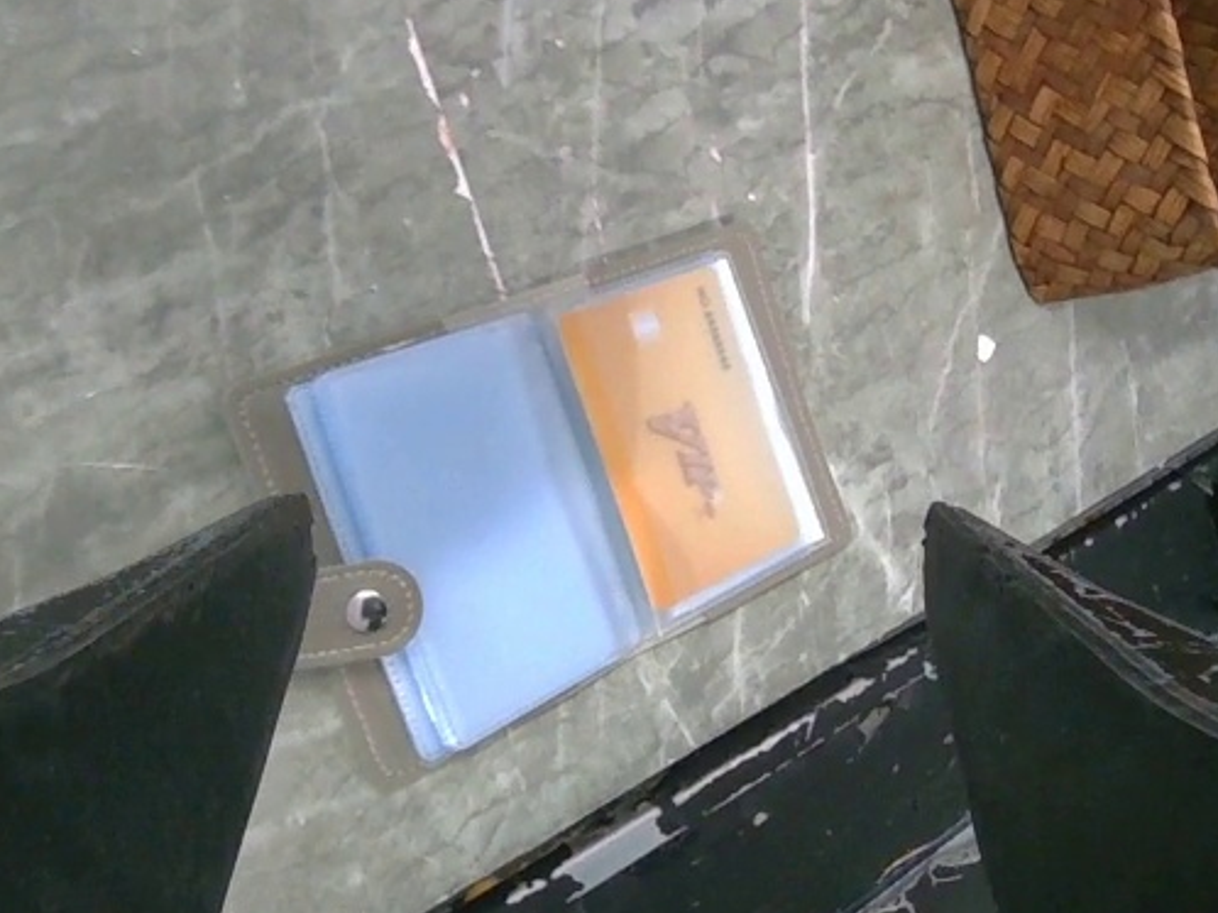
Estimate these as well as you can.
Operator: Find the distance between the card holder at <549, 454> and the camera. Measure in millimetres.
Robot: 277 millimetres
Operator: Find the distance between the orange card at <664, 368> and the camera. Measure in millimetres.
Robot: 297 millimetres
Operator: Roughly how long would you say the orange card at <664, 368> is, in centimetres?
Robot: 8.7 centimetres
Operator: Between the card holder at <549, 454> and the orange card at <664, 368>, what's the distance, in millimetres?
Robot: 43 millimetres
